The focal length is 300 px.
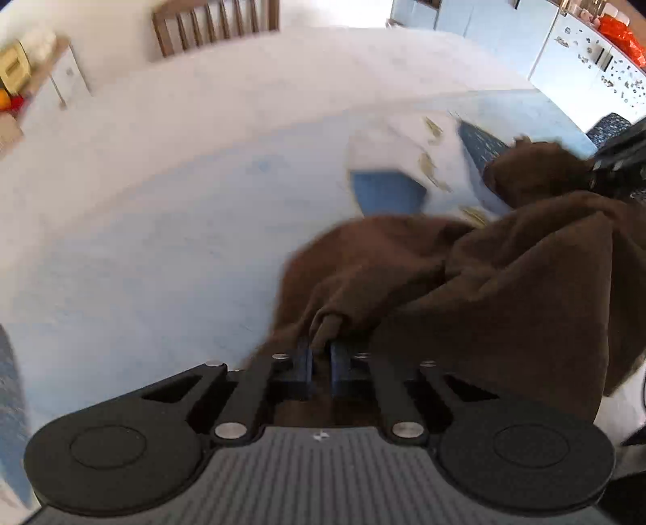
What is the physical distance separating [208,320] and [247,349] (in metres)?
0.035

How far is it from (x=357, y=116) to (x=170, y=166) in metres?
0.202

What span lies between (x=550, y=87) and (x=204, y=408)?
2185 millimetres

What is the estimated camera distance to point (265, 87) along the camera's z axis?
1.057 feet

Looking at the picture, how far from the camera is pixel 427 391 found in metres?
0.079

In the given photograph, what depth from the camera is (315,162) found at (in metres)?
0.265

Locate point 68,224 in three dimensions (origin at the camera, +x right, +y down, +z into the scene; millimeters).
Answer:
(-263, -48, 229)

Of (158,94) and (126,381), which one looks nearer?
(126,381)

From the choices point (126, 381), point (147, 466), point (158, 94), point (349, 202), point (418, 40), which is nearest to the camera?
point (147, 466)

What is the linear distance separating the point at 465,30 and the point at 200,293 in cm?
250.6

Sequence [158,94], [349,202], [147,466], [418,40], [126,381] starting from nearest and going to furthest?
[147,466], [126,381], [349,202], [158,94], [418,40]

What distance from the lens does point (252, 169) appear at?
259mm

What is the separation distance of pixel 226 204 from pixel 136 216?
8.9cm

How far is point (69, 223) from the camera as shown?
23.0 centimetres

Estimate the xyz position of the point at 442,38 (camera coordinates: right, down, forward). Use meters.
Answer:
(0.253, -0.495, 0.473)

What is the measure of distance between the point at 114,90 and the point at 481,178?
54.5 cm

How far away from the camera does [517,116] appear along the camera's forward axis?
1.170 ft

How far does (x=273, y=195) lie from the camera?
0.246 m

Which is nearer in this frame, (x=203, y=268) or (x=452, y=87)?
(x=203, y=268)

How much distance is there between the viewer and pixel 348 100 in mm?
315

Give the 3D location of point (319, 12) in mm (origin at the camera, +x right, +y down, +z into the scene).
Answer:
(-16, -1014, 876)

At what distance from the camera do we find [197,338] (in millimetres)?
192

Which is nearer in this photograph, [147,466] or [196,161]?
[147,466]
